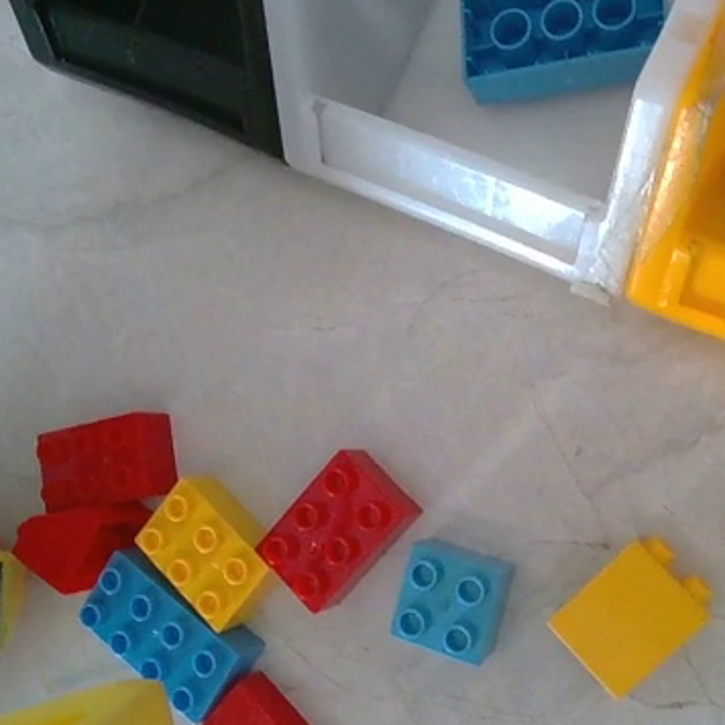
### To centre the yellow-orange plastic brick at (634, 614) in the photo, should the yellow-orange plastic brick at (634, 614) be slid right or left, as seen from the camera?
Left

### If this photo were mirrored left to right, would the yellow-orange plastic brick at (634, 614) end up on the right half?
No

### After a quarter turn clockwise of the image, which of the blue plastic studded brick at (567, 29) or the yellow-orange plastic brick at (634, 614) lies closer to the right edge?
The blue plastic studded brick

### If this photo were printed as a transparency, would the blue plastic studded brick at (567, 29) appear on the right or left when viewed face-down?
Left

